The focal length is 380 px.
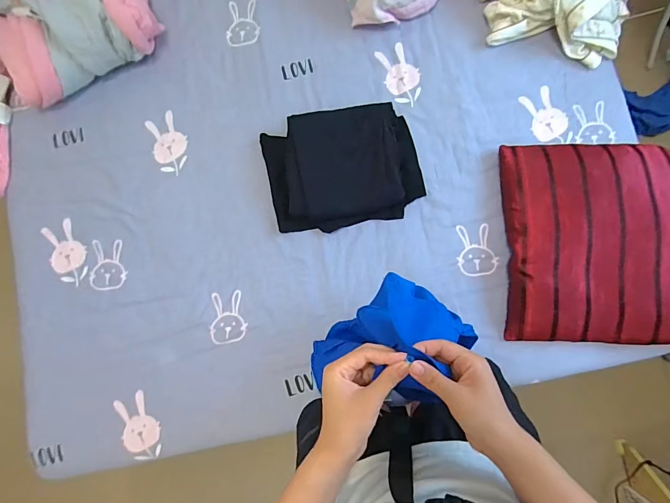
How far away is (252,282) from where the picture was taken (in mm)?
911

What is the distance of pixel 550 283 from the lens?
0.783 meters

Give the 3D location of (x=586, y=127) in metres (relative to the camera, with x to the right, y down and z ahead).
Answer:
(0.579, -0.284, 0.855)

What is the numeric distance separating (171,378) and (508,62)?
107.7 cm

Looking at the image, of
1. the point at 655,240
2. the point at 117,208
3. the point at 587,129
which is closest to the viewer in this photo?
the point at 655,240

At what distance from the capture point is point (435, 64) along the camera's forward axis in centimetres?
91.7

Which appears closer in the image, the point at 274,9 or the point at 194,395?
the point at 194,395

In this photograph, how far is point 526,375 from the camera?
31.79 inches

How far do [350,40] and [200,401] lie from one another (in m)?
0.923

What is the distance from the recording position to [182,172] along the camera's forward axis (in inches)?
37.93

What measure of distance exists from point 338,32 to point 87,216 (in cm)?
76.5

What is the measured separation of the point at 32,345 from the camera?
2.947 feet

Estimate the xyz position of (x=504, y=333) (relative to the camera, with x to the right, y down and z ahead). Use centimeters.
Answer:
(37.6, 18.1, 83.1)

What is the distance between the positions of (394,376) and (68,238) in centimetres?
94.1

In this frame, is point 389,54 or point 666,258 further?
point 389,54

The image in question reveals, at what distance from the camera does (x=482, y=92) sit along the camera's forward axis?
891mm

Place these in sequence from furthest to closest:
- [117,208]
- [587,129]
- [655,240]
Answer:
[117,208] → [587,129] → [655,240]

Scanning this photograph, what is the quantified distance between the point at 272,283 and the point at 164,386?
0.340m

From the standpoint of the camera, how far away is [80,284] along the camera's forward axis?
37.28 inches

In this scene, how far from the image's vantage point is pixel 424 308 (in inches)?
24.82

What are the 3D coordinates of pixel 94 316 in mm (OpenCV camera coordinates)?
(-556, 152, 921)

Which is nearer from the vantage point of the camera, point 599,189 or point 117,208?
point 599,189

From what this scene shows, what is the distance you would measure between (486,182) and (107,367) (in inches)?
38.22
